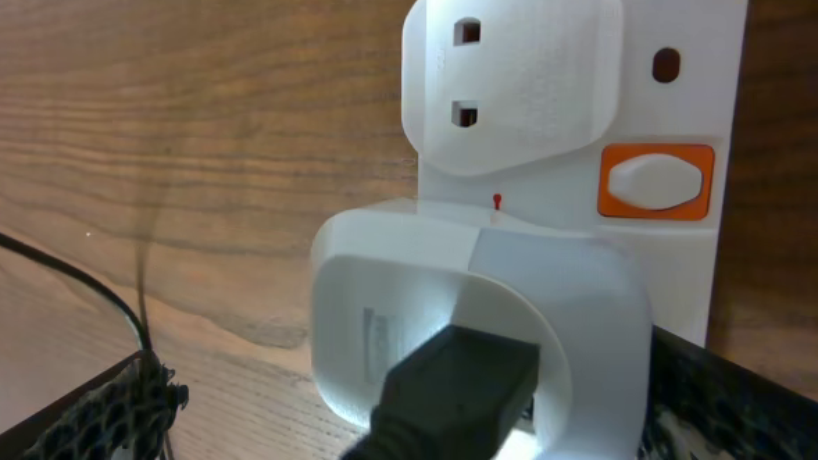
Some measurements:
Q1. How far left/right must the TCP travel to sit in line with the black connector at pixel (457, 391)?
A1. Roughly 1.1 cm to the right.

